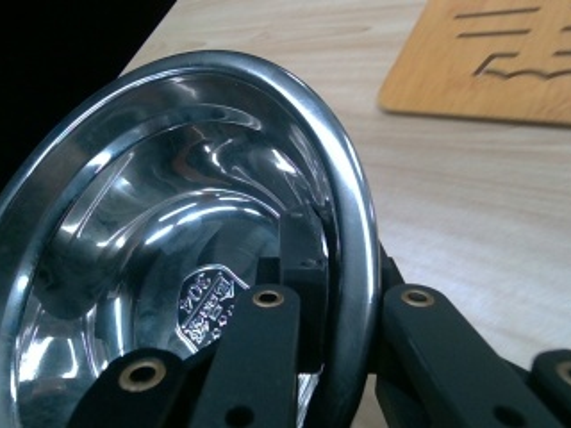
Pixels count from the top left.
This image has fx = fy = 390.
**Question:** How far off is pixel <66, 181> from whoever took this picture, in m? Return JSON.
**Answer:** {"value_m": 0.160}

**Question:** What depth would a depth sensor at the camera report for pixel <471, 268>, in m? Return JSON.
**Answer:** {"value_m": 0.150}

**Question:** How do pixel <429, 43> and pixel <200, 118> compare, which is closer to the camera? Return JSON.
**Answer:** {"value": "pixel <200, 118>"}

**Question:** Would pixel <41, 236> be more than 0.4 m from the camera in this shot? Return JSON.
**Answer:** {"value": false}

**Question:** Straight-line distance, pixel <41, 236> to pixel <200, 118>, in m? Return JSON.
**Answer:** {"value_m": 0.082}

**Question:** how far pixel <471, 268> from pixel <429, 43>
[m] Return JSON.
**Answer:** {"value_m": 0.134}

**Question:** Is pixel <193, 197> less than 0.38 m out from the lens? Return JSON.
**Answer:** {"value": true}

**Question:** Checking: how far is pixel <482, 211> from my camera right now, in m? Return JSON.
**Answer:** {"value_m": 0.159}

